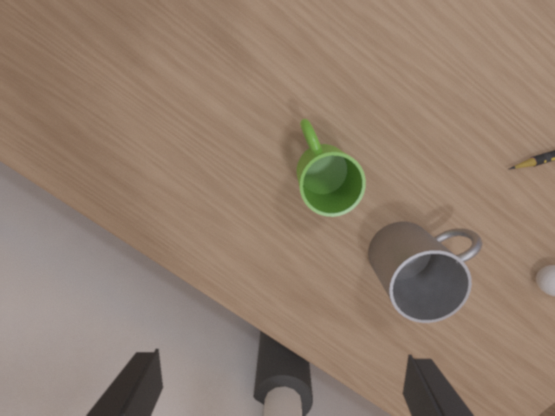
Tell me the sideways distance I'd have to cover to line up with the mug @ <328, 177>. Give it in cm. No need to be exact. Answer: 5 cm to the right.
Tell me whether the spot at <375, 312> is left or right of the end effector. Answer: Right.
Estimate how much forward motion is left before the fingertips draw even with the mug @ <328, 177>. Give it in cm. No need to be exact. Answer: 32 cm.
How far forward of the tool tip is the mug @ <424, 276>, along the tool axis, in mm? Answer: 306 mm.
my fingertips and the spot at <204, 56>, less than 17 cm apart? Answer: No.
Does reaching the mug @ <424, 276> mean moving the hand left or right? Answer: Right.
